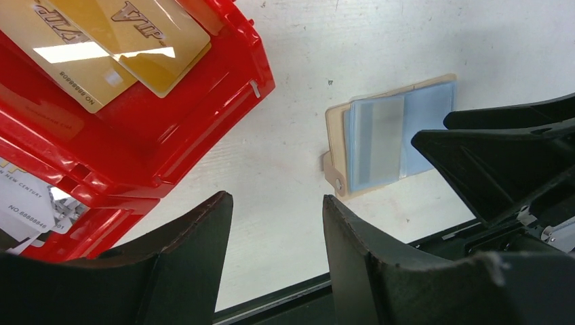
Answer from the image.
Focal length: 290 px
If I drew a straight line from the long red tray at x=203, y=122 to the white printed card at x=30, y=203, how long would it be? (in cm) ~13.0cm
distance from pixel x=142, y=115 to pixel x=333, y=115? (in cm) ~16.4cm
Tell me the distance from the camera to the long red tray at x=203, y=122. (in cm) ~19.9cm
